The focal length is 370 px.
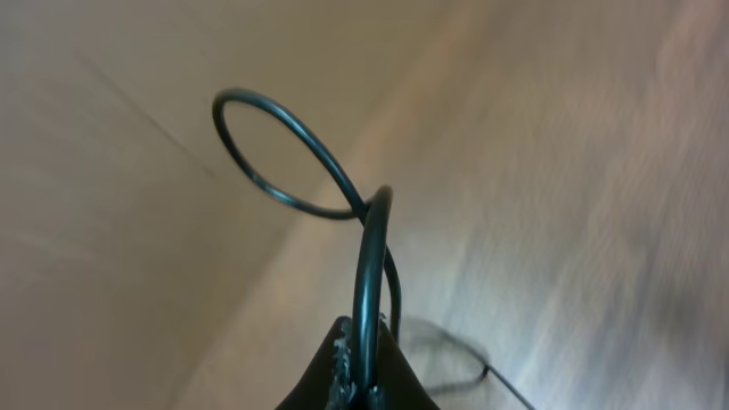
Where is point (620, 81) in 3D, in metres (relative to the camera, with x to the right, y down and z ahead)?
(0.399, -0.195, 0.575)

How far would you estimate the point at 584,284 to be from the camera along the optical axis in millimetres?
453

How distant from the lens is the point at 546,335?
0.438 meters

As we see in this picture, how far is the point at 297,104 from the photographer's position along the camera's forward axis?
1.613 feet

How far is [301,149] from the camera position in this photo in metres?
0.529

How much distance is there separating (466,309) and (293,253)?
0.274 meters

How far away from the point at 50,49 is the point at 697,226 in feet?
2.227

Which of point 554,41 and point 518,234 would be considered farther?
point 554,41

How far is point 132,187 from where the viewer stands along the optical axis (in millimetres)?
358

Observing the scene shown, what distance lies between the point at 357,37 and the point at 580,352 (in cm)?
49.9

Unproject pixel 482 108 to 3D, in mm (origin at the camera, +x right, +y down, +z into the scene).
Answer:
(196, -163, 620)

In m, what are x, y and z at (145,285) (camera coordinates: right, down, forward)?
(-0.245, 0.089, 0.409)

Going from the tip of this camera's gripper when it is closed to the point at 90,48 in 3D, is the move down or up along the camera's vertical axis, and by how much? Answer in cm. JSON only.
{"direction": "up", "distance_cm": 15.8}

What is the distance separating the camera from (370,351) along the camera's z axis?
0.235ft

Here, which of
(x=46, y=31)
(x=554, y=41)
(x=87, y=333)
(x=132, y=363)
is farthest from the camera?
(x=554, y=41)

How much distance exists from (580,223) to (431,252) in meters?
0.200

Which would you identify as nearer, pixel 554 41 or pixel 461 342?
pixel 461 342

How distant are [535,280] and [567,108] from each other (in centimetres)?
28.7

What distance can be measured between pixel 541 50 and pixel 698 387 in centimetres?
53.3

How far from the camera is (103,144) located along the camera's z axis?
12.69 inches

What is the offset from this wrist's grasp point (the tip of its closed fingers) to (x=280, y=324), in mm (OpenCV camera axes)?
(-122, 138, 441)

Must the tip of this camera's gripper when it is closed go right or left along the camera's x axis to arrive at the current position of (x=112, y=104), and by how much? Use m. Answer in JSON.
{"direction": "left", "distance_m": 0.218}

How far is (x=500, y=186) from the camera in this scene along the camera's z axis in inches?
21.43

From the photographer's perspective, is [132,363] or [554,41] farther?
[554,41]

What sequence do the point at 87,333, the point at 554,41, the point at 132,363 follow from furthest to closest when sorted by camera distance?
the point at 554,41 > the point at 132,363 > the point at 87,333

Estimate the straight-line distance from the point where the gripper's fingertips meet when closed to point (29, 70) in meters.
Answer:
0.326

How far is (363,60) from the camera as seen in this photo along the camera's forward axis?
0.566 meters
